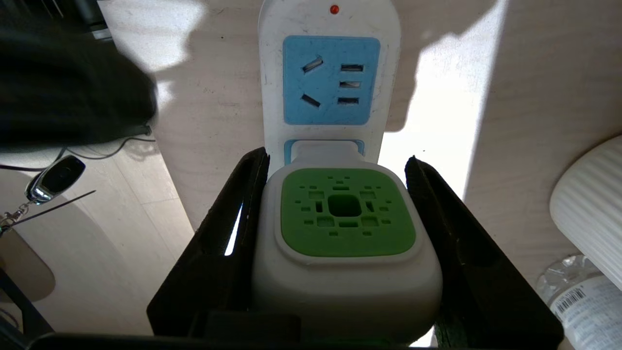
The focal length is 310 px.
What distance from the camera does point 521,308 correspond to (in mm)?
64

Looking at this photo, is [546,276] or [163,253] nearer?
[546,276]

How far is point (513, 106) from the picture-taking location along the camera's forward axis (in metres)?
0.186

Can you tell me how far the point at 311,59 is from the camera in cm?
12.0

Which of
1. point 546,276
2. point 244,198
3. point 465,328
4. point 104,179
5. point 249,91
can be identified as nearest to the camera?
point 465,328

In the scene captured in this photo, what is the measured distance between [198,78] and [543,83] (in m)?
0.195

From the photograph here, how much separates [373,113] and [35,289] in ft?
6.339

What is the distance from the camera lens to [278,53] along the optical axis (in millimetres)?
119

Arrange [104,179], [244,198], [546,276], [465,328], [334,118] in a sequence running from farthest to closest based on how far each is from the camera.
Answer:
[104,179] > [546,276] > [334,118] > [244,198] > [465,328]

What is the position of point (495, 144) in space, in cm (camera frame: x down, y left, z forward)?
(-2.0, -11.8, 20.1)

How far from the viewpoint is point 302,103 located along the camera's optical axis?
0.129 meters

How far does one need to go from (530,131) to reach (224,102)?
19.0cm

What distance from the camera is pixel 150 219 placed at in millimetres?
1244

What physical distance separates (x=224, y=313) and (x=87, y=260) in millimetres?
1651

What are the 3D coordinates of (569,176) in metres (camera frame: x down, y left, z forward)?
(0.000, -0.174, 0.211)

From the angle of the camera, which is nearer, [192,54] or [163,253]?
[192,54]

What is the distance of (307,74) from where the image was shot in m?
0.122

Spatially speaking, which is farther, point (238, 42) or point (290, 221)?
point (238, 42)

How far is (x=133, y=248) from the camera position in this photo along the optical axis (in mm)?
1323

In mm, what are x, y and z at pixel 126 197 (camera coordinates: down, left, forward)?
(82, 706, 1178)

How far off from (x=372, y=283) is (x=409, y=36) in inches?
5.41

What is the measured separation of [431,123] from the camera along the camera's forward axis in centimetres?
19.2
